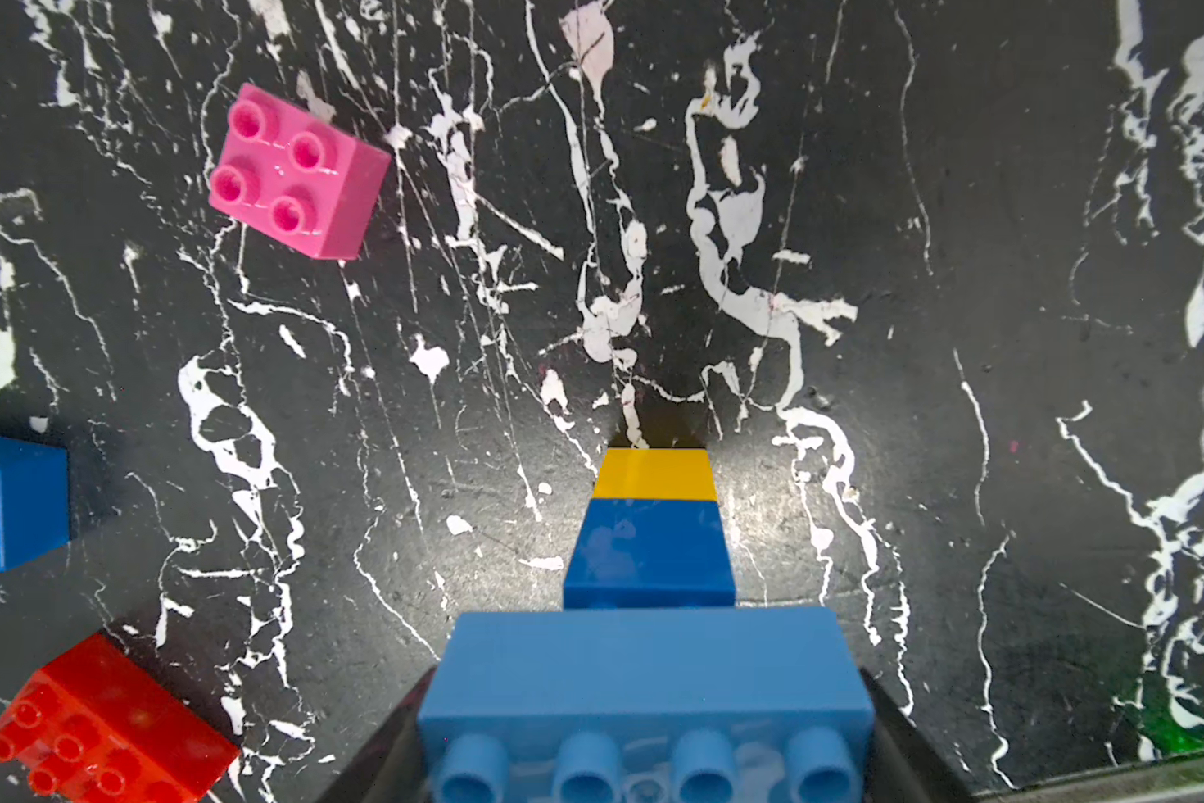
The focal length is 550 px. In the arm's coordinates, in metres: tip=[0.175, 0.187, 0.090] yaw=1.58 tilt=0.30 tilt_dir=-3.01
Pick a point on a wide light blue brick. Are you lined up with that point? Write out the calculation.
Wide light blue brick: pixel (632, 732)
Spot straight below the gripper: (660, 690)
Error right in the picture ≈ -0.003 m
Error up in the picture ≈ 0.012 m, after correcting for the viewing angle (in raw pixels, the point is below the landing spot)
Picture right, in the arm's axes = (cos(yaw), sin(yaw)) = (cos(1.58), sin(1.58)) = (-0.009, 1.000)
Picture up, in the arm's axes = (-sin(yaw), cos(yaw)) = (-1.000, -0.009)
Move = error right × picture right + error up × picture up = -0.003 × (-0.009, 1.000) + 0.012 × (-1.000, -0.009) = (-0.012, -0.003) m
New position = tip + move = (0.175, 0.187) + (-0.012, -0.003) = (0.163, 0.184) m
Distance to move = √((-0.012)² + (-0.003)²) = 0.012 m
Lined up (within 0.02 m)? 0.012 < 0.02, so yes
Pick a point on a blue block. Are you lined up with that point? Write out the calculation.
Blue block: pixel (649, 559)
Spot straight below the gripper: (660, 690)
Error right in the picture ≈ -0.003 m
Error up in the picture ≈ 0.013 m
Picture right, in the arm's axes = (cos(yaw), sin(yaw)) = (cos(1.58), sin(1.58)) = (-0.009, 1.000)
Picture up, in the arm's axes = (-sin(yaw), cos(yaw)) = (-1.000, -0.009)
Move = error right × picture right + error up × picture up = -0.003 × (-0.009, 1.000) + 0.013 × (-1.000, -0.009) = (-0.013, -0.003) m
New position = tip + move = (0.175, 0.187) + (-0.013, -0.003) = (0.162, 0.184) m
Distance to move = √((-0.013)² + (-0.003)²) = 0.013 m
Lined up (within 0.02 m)? 0.013 < 0.02, so yes
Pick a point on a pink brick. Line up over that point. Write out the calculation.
Pink brick: pixel (299, 179)
Spot straight below the gripper: (660, 690)
Error right in the picture ≈ -0.099 m
Error up in the picture ≈ 0.089 m
Picture right, in the arm's axes = (cos(yaw), sin(yaw)) = (cos(1.58), sin(1.58)) = (-0.009, 1.000)
Picture up, in the arm's axes = (-sin(yaw), cos(yaw)) = (-1.000, -0.009)
Move = error right × picture right + error up × picture up = -0.099 × (-0.009, 1.000) + 0.089 × (-1.000, -0.009) = (-0.088, -0.100) m
New position = tip + move = (0.175, 0.187) + (-0.088, -0.100) = (0.087, 0.087) m
Distance to move = √((-0.088)² + (-0.100)²) = 0.133 m
Already lined up (within 0.02 m)? 0.133 ≥ 0.02, so no
